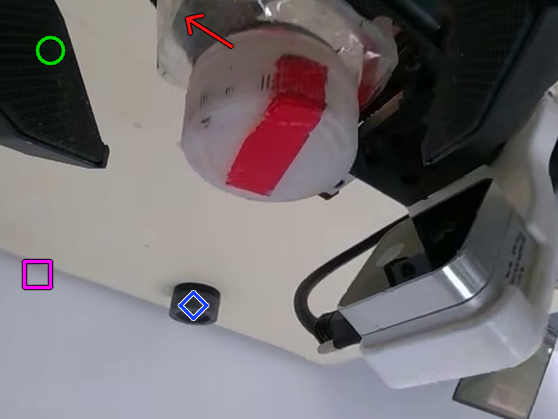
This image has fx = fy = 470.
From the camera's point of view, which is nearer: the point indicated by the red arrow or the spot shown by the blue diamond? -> The point indicated by the red arrow is in front.
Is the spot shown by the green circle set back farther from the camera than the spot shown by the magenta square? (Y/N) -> N
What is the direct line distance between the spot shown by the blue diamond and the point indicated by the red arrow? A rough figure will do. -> Best guess: 524 millimeters.
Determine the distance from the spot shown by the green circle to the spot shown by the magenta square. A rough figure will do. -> The distance is about 591 millimeters.
